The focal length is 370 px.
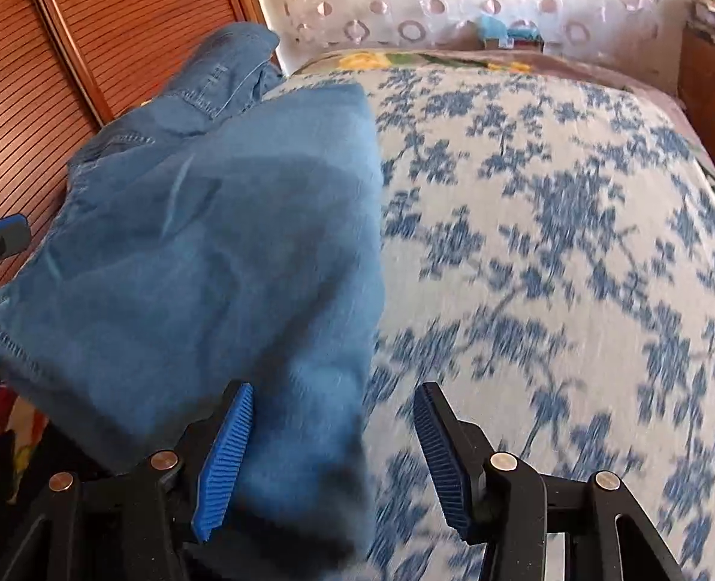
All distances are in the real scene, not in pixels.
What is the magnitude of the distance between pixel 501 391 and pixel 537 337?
0.107 ft

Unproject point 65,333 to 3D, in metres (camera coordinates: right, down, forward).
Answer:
(-0.113, 0.016, 0.109)

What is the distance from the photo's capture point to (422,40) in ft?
5.14

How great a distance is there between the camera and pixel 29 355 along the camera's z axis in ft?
0.33

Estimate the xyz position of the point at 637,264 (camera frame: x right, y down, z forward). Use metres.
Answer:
(0.161, -0.016, 0.164)

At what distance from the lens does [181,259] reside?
0.424 feet

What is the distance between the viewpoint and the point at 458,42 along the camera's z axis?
1.51 metres

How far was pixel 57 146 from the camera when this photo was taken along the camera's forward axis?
1.695ft

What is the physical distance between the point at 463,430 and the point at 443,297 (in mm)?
97

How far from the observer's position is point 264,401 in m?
0.11

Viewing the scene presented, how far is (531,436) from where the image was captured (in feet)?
0.42

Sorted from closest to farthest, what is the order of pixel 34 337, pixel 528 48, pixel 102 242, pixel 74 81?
pixel 34 337 < pixel 102 242 < pixel 74 81 < pixel 528 48

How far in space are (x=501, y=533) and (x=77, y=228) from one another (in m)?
0.18

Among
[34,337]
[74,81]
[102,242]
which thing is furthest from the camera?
[74,81]

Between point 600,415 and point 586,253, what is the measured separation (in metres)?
0.09

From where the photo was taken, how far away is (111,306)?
0.12 meters

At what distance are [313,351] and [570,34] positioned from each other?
202.2 cm

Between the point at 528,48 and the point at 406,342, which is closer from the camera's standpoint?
the point at 406,342

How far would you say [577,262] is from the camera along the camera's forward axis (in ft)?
0.57

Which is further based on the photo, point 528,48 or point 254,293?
point 528,48

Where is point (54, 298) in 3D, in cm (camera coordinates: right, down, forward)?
(-12.4, 0.2, 11.3)

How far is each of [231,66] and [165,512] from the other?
36.0 cm
